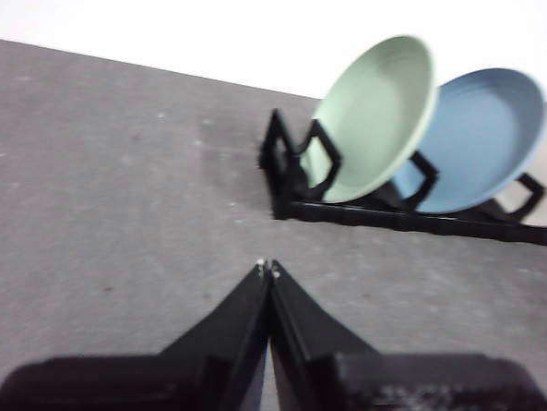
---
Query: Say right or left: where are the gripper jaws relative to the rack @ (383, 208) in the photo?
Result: Left
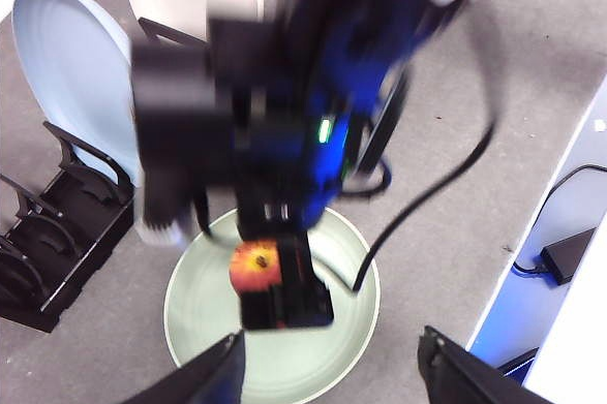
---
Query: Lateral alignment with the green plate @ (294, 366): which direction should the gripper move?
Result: Left
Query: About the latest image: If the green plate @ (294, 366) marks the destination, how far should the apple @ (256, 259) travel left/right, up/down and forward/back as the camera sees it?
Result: 1.5 centimeters right; 9.8 centimeters down; 12.0 centimeters forward
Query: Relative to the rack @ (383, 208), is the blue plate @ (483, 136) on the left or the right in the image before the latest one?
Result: Right
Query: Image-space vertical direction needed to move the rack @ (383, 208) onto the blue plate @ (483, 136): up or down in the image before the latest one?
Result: Up
